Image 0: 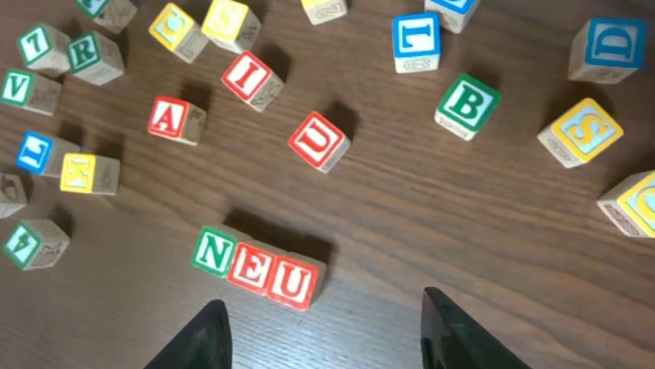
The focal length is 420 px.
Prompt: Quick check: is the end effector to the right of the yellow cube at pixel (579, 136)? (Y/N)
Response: N

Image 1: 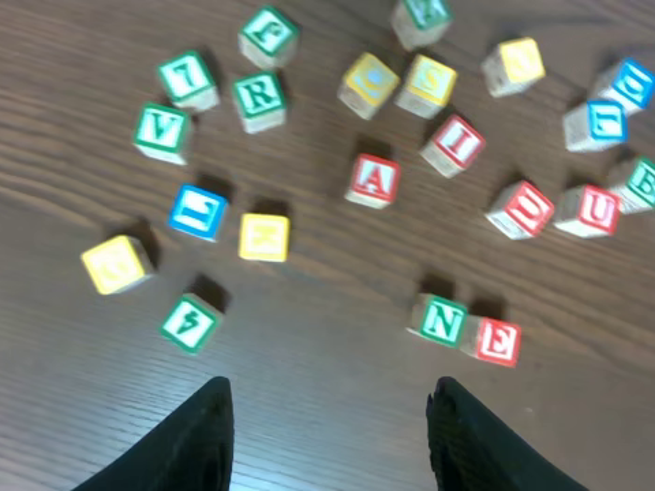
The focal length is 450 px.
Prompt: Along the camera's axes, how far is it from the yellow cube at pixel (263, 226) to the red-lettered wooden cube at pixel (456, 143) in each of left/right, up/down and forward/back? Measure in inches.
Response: right: 5 inches, up: 2 inches, forward: 1 inch

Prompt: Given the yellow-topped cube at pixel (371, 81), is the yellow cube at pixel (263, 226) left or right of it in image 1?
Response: left

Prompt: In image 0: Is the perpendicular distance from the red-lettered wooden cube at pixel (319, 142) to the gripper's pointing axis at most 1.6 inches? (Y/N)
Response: Y

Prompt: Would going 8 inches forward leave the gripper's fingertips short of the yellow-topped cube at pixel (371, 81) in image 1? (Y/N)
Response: Y

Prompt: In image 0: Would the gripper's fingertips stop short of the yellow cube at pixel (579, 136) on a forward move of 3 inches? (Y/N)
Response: Y

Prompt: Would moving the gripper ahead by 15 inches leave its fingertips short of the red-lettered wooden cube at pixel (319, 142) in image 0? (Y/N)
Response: N

